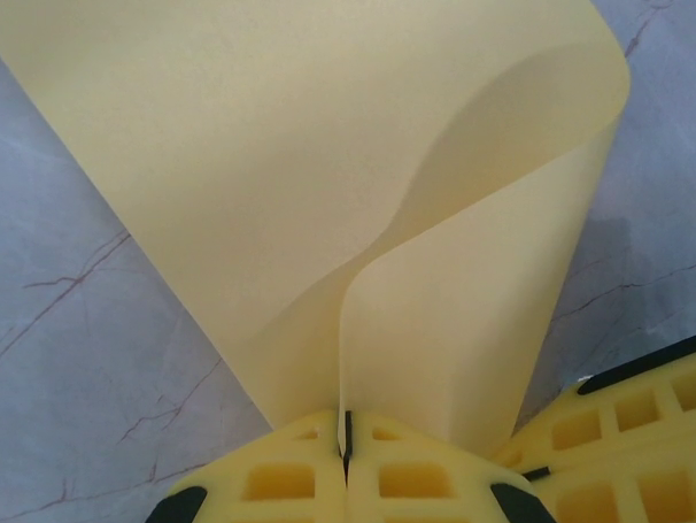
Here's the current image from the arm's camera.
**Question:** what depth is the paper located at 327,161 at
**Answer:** approx. 3.3 inches

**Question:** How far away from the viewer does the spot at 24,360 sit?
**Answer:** approx. 2.9 inches

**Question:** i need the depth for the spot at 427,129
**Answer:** approx. 3.5 inches

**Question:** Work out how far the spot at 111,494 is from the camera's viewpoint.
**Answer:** approx. 3.2 inches

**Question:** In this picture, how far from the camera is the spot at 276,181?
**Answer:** approx. 3.2 inches

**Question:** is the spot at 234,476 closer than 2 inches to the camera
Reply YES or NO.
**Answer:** NO

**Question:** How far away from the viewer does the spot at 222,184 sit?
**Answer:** approx. 3.1 inches

